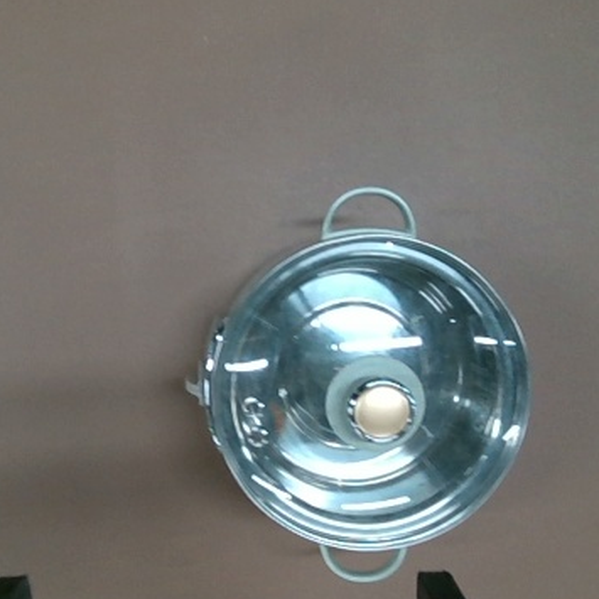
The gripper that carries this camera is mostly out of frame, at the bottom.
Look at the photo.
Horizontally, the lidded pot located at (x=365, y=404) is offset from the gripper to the right.
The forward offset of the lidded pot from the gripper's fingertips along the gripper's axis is 28 cm.
